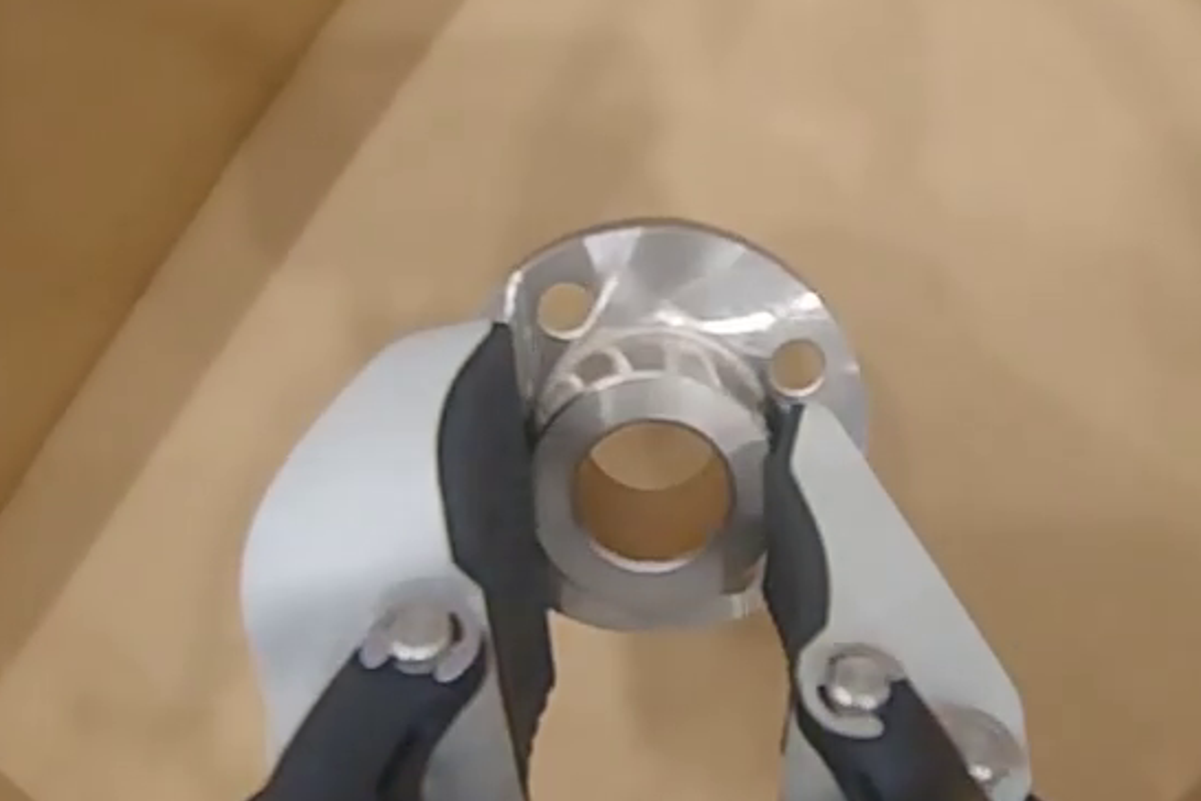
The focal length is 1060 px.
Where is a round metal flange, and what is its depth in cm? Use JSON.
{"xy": [638, 322], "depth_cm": 13.6}
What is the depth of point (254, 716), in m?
0.20
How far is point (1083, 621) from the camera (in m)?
0.17
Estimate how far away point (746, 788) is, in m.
0.19
